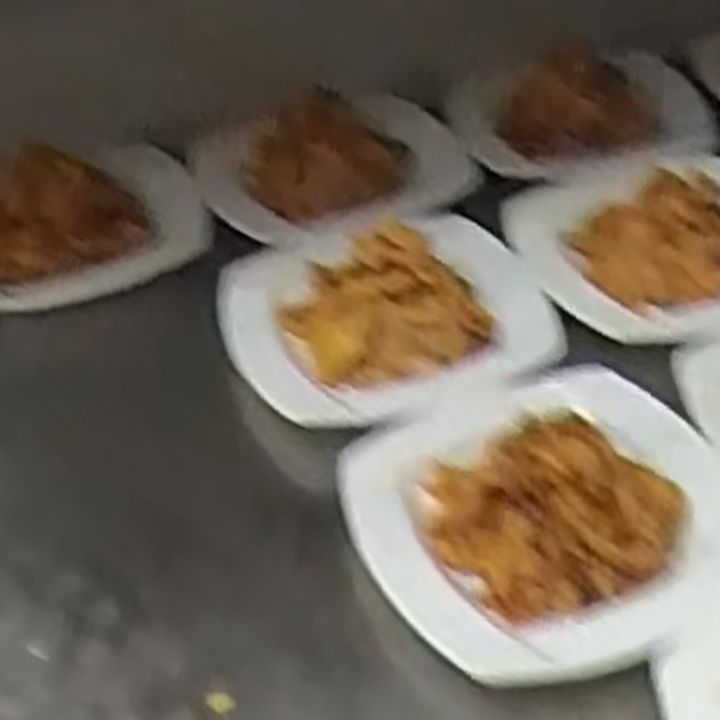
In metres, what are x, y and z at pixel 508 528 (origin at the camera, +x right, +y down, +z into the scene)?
(0.077, 0.087, 0.637)

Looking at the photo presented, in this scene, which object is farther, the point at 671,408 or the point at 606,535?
the point at 671,408

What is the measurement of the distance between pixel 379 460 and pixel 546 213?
0.760ft

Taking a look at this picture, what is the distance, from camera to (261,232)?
0.865m

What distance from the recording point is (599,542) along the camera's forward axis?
1.998ft

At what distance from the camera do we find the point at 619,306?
780mm

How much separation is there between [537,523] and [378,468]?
0.112 meters

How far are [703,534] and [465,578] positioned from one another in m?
0.126

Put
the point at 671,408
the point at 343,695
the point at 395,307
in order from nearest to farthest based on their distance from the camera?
the point at 343,695 → the point at 671,408 → the point at 395,307

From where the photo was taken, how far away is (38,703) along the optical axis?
0.625m

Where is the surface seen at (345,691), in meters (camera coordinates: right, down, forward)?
(-0.007, 0.163, 0.603)

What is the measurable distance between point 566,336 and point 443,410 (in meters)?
0.099

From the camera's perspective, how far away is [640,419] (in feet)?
2.251

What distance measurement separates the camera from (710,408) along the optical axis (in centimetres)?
70.1

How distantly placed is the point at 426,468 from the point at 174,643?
16.6 cm

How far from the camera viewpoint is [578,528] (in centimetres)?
61.1

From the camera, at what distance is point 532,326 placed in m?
0.771

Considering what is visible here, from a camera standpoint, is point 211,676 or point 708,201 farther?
point 708,201

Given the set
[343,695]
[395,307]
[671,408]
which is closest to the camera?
[343,695]

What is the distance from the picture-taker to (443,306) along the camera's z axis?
75.8 centimetres

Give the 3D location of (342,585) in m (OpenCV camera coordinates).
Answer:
(-0.009, 0.118, 0.644)

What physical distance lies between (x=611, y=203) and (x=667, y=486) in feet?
0.823

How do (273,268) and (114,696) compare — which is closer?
(114,696)
